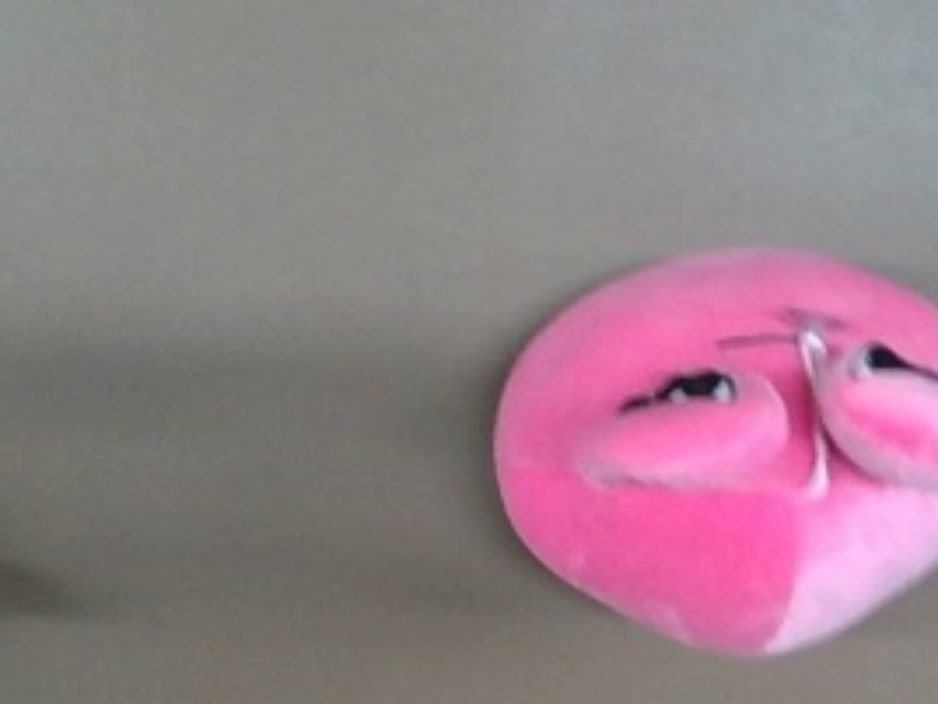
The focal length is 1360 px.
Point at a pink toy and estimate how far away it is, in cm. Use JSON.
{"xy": [747, 439], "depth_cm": 39.6}
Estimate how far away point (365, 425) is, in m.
0.60
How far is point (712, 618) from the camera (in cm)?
48.1
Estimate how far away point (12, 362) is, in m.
0.60
